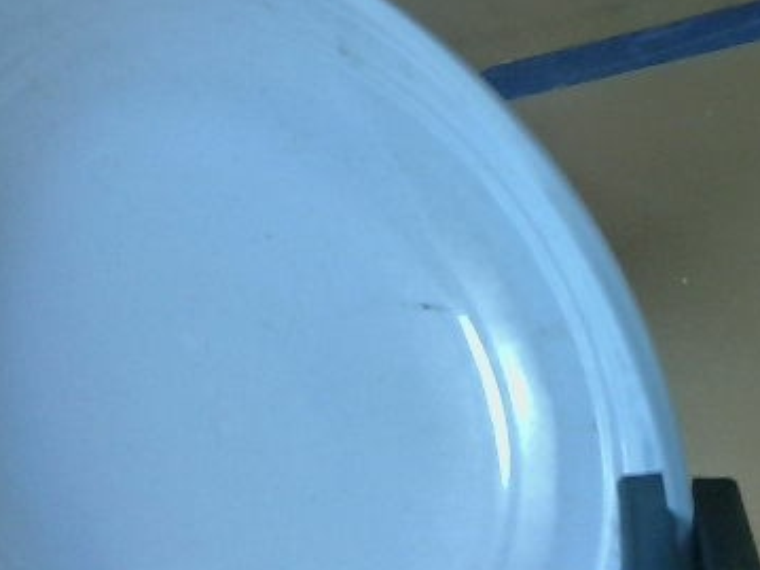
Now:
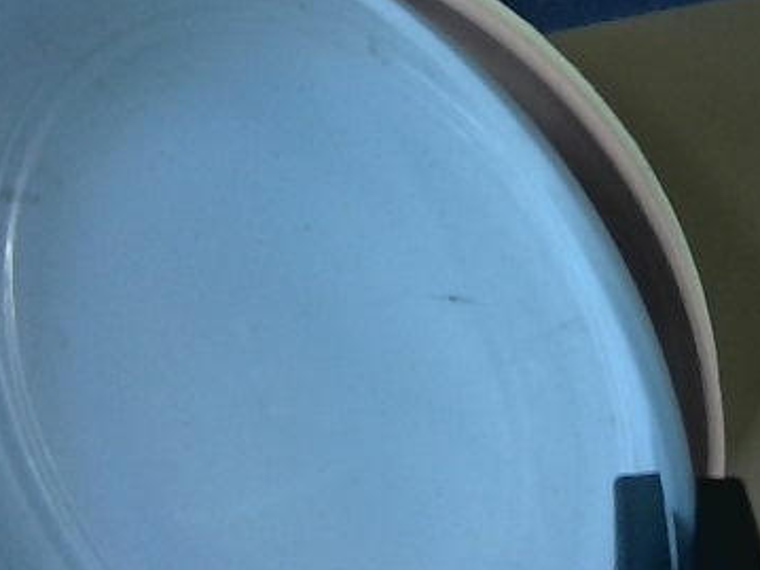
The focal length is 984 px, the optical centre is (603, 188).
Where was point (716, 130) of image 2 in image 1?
hidden
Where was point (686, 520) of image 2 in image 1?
on the gripper
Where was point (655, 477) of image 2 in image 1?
on the gripper
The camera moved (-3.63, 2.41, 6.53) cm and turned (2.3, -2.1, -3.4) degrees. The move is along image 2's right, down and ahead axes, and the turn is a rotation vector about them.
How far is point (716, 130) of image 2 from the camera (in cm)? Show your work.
Match in image 1: hidden, so can't triangulate
Depth by eye ≈ 20.6 cm
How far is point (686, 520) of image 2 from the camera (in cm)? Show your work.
Match in image 1: it moves with the camera, so can't triangulate
Depth by eye ≈ 15.7 cm
